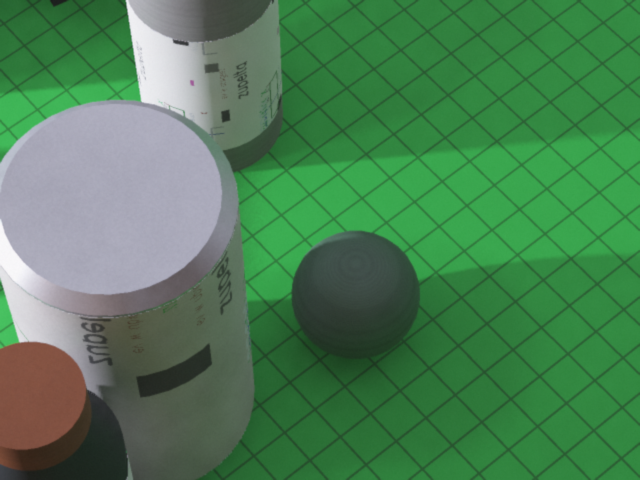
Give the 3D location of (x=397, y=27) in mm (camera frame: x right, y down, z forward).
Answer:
(27, -73, 709)

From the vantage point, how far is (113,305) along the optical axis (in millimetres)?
520

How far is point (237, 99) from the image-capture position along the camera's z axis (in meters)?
0.645

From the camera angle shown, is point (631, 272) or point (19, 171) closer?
point (19, 171)

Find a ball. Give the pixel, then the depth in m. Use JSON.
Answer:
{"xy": [355, 294], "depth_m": 0.614}

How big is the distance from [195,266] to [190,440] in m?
0.088

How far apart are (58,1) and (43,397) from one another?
23.6cm

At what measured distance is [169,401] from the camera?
569 mm

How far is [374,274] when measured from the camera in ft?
2.021

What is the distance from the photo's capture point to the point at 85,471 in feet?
1.731

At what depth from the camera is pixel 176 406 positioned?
573 mm

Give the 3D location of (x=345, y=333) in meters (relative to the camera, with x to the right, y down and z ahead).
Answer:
(0.008, 0.028, 0.618)

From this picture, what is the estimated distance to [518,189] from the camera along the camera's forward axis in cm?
67.6

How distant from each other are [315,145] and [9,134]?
103 millimetres

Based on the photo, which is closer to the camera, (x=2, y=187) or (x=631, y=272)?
(x=2, y=187)

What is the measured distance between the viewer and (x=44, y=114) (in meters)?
0.693

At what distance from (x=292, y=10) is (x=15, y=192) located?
0.204 m

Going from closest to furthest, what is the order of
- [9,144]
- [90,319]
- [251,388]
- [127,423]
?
[90,319], [127,423], [251,388], [9,144]
